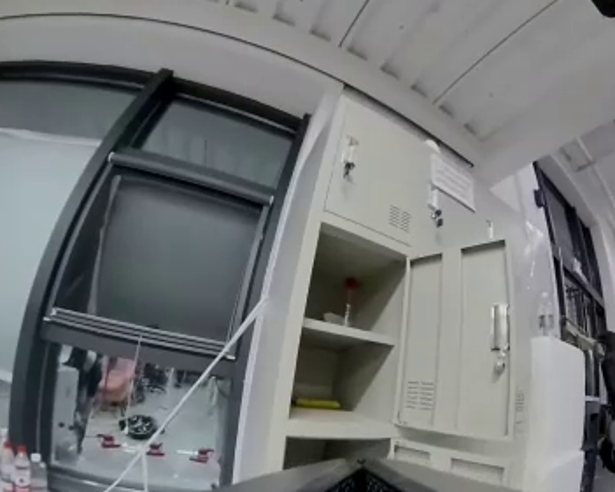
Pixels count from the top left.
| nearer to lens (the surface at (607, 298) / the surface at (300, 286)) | The surface at (300, 286) |
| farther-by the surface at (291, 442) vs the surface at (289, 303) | 7.9 inches |
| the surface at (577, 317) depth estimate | 99.3 inches |
